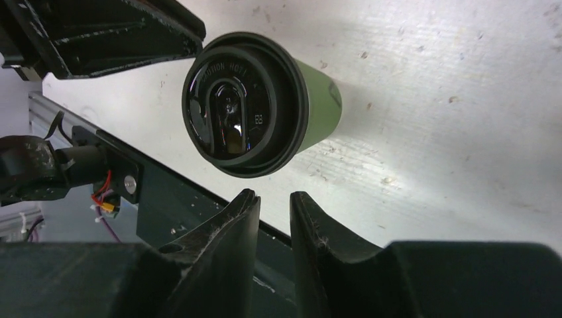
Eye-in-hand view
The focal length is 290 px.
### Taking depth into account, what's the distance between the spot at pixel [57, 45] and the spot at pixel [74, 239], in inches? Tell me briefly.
Looks like 23.6 in.

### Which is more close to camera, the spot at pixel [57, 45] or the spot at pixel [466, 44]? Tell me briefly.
That would be the spot at pixel [57, 45].

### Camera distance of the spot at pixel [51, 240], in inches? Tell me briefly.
Its depth is about 26.7 in.

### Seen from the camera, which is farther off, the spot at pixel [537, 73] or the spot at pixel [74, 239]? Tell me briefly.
That would be the spot at pixel [74, 239].

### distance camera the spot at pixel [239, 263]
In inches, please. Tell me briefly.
Somewhere near 3.5 in.

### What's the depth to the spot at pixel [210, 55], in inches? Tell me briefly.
I'd say 6.6 in.

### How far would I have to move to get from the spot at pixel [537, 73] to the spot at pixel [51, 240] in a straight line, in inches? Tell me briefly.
Looks like 35.5 in.

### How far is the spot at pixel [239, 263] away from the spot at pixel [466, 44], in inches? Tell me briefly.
About 8.7 in apart.

